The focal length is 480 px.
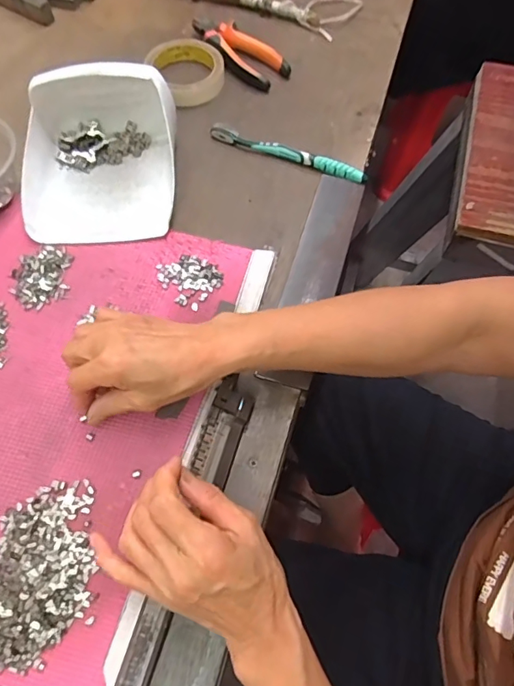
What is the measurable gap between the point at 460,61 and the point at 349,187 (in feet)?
2.89

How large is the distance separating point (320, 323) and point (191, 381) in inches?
4.24

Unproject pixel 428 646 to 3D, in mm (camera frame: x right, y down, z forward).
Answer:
(175, 310, 489)

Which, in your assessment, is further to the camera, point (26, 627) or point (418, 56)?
point (418, 56)

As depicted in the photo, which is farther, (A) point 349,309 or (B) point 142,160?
(B) point 142,160

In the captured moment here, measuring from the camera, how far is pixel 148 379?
0.35 metres

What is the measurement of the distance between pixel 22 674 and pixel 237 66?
645 mm

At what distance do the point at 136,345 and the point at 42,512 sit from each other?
0.503ft

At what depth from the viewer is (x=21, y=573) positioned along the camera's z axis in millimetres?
348

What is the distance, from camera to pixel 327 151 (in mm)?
580

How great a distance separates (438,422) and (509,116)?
1.342 feet

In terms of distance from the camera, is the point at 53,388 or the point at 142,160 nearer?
the point at 53,388

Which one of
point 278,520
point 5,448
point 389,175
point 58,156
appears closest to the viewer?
point 5,448

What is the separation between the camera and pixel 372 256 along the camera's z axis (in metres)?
1.12

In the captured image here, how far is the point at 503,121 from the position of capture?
622 mm

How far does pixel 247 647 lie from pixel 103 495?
0.15 m

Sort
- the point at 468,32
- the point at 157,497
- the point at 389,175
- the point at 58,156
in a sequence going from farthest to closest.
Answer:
1. the point at 389,175
2. the point at 468,32
3. the point at 58,156
4. the point at 157,497

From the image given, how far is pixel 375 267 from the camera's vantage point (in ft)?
3.81

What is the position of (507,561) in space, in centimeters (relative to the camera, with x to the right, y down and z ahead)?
(20.6, 17.9, 39.4)

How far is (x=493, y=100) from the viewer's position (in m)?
0.64

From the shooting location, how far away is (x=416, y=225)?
100.6 centimetres

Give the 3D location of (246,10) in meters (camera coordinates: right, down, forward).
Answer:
(-0.015, -0.464, 0.668)

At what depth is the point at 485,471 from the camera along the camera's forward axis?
553mm
